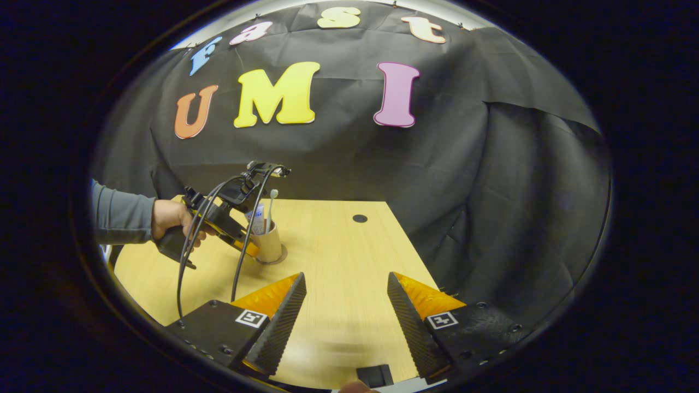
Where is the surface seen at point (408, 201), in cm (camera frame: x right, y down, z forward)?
(25.5, 0.2, 74.6)

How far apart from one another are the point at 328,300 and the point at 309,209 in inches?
17.12

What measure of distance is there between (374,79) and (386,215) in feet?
1.987

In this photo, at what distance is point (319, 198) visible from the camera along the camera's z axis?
75.4 cm

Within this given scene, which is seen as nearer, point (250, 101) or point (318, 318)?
point (318, 318)

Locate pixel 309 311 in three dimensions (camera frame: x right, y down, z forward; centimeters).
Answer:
(-8.8, 26.9, 29.9)

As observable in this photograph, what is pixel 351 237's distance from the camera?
55.0 cm

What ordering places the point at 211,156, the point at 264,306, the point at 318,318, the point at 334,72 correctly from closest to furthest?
the point at 264,306 < the point at 318,318 < the point at 334,72 < the point at 211,156

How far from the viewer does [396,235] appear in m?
0.564

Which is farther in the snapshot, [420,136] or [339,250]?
[420,136]

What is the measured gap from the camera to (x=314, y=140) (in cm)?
61.1

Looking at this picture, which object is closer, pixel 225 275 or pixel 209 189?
pixel 225 275

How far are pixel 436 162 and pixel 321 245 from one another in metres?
0.569

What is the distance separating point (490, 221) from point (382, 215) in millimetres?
472

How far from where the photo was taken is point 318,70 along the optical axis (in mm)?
486

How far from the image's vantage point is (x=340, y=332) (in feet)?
0.832

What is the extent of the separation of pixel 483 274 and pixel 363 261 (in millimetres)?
617

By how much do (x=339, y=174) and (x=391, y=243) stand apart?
36.1cm

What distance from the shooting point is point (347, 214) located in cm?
67.3

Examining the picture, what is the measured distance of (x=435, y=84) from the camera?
1.575ft

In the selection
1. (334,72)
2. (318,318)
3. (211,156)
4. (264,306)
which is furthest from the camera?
(211,156)

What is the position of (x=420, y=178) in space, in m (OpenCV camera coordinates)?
(0.293, -0.108, 0.689)

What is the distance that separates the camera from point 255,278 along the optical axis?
360mm
